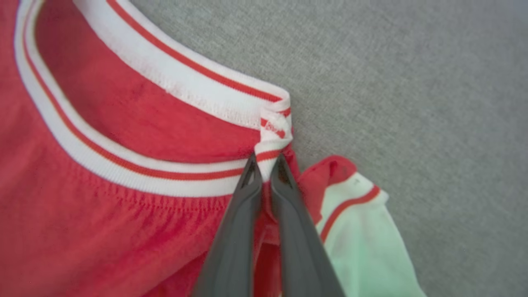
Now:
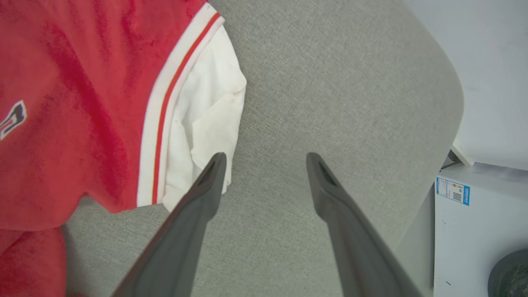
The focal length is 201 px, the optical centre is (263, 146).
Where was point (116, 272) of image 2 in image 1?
out of view
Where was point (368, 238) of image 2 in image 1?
on the gripper
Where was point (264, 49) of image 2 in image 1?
[435, 210]
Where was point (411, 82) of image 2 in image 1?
out of view
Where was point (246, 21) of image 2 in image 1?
[410, 168]
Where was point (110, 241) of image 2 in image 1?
out of view
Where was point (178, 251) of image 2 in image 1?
on the gripper
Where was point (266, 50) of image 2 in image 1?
[439, 210]
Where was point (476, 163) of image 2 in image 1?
out of view
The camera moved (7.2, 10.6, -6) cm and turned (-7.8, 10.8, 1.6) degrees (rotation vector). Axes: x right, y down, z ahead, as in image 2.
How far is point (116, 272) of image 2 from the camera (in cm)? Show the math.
In image 1: out of view, so can't triangulate
Depth by eye ≈ 18.2 cm
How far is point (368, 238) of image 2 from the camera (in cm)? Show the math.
In image 1: it moves with the camera, so can't triangulate
Depth by eye ≈ 6.2 cm
